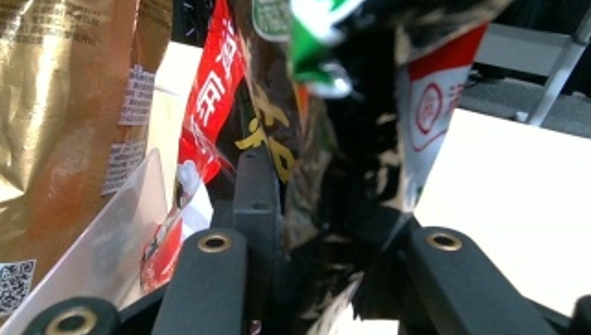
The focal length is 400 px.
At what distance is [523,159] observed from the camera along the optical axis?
345 millimetres

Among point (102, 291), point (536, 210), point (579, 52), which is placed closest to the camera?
point (102, 291)

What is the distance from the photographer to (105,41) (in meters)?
0.139

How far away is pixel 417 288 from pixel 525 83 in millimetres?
2186

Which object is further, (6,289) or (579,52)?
(579,52)

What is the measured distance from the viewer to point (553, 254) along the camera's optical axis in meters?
0.268

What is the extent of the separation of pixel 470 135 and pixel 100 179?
316mm

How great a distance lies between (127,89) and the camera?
0.153 meters

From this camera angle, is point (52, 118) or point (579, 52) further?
point (579, 52)

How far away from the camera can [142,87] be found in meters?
0.160

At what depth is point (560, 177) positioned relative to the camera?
0.333 m

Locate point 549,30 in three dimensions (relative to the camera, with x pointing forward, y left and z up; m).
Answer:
(1.701, -1.053, 0.572)

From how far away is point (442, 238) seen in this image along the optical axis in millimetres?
78

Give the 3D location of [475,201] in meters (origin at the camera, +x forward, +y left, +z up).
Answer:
(0.298, -0.130, -0.024)

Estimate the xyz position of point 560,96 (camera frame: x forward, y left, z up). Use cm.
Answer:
(189.8, -121.5, 32.8)

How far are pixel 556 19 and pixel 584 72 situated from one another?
0.311 meters

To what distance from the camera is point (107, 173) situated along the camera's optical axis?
15.7 cm

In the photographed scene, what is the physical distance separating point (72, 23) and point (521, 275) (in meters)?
0.270

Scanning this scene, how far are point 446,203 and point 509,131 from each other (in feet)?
0.444

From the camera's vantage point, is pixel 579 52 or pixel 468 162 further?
pixel 579 52

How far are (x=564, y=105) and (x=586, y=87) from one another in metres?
0.142

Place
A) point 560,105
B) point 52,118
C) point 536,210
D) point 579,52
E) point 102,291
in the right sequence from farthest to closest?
point 560,105, point 579,52, point 536,210, point 102,291, point 52,118

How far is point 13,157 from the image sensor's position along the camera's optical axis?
0.129m
